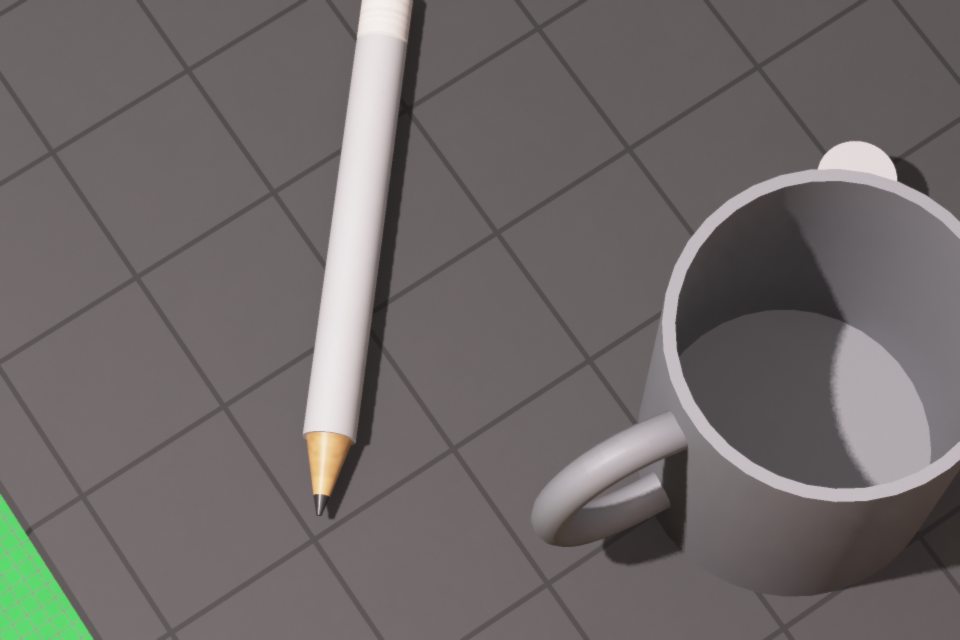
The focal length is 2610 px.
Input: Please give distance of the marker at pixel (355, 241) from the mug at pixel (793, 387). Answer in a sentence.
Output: That's roughly 4.8 inches.
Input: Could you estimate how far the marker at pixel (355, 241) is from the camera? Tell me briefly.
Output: Somewhere near 27.2 inches.
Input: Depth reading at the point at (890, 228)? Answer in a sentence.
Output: That's 24.6 inches.
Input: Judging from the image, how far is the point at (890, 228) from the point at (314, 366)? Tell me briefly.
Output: About 6.2 inches.
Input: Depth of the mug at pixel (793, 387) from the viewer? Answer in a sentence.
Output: I'd say 27.1 inches.
